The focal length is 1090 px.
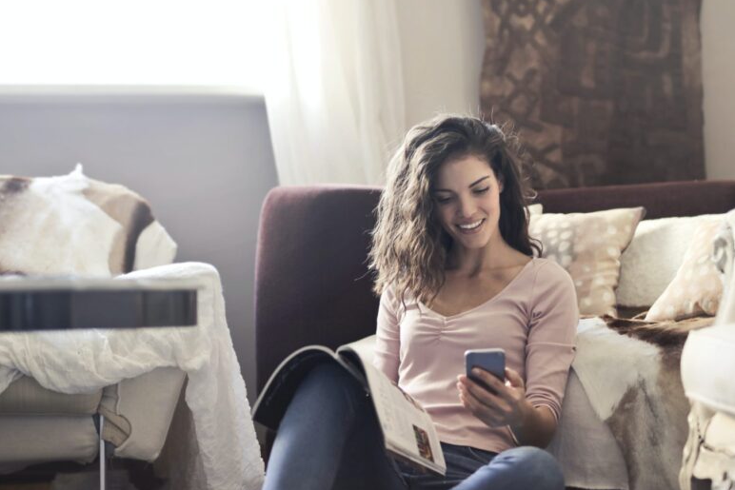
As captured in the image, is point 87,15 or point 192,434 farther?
point 87,15

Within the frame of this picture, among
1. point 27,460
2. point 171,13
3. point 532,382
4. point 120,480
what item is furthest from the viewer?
point 171,13

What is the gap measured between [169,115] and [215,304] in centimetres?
118

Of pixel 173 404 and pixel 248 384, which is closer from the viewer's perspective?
pixel 173 404

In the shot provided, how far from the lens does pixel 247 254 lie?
3.27 metres

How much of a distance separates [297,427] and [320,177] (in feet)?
5.39

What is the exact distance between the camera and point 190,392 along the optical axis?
2.16 m

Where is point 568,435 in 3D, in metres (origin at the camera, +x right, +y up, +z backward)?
(0.35, -0.33, -1.88)

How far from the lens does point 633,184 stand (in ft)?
10.7

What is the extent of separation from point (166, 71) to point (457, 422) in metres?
1.92

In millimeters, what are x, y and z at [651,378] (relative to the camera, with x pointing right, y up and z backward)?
(485, -227, -1837)

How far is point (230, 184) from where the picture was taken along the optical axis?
3277mm

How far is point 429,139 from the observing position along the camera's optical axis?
1.91 meters

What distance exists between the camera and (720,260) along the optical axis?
1620 millimetres

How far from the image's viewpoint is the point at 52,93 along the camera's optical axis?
3146mm

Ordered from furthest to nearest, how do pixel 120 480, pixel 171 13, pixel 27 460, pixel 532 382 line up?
1. pixel 171 13
2. pixel 120 480
3. pixel 27 460
4. pixel 532 382

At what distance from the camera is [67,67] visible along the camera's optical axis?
3279mm

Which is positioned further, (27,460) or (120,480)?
(120,480)

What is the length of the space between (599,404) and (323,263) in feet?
2.48

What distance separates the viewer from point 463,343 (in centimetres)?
180

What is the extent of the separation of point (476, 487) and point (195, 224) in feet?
6.26

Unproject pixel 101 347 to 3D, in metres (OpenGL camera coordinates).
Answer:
(-0.51, -0.20, -2.08)

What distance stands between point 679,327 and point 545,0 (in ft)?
5.28
